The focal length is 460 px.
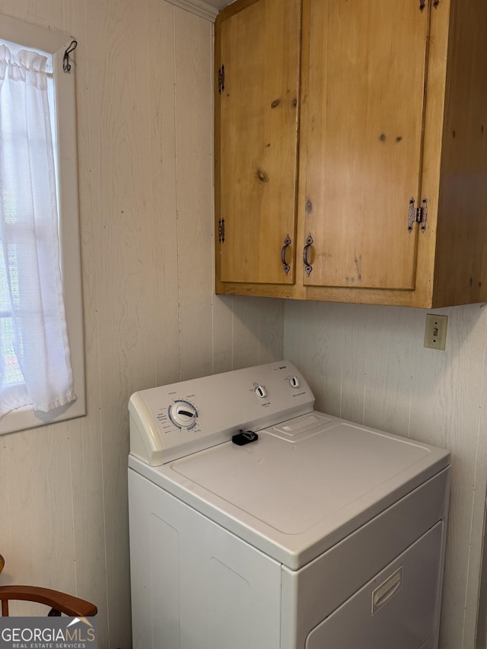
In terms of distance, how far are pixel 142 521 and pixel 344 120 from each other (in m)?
1.30

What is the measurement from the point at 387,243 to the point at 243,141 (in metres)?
0.66

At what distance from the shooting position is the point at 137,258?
1.50m

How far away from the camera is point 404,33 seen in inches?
44.1

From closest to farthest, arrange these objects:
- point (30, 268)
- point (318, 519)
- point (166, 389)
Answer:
1. point (318, 519)
2. point (30, 268)
3. point (166, 389)

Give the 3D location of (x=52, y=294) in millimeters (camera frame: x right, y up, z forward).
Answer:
(-541, 86, 1287)

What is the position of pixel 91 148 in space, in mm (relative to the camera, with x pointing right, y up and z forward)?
(-454, 525, 1360)

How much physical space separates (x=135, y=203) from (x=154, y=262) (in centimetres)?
20

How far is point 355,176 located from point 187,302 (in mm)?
738

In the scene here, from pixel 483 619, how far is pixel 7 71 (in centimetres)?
216

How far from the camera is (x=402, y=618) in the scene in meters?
1.27

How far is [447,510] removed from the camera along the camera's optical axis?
1.42m

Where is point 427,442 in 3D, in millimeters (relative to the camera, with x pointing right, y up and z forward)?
(634, -407, 1570)

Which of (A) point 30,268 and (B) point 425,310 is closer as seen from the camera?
(A) point 30,268

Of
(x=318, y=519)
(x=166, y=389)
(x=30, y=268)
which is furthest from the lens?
(x=166, y=389)

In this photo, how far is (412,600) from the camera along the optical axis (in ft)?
4.29

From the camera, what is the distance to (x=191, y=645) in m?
1.20

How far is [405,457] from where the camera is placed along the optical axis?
1361 mm

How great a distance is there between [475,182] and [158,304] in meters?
1.04

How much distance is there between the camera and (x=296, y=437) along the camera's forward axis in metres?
1.52

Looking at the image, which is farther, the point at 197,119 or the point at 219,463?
the point at 197,119

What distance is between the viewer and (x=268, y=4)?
1413 millimetres
